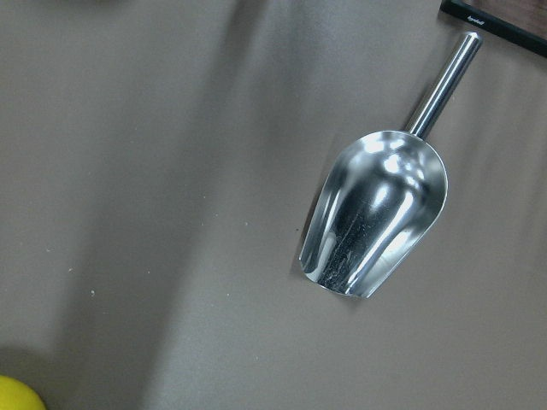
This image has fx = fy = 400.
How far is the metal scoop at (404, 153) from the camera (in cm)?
32.8
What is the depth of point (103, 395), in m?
0.334
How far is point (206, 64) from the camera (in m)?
0.348
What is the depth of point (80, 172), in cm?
33.6
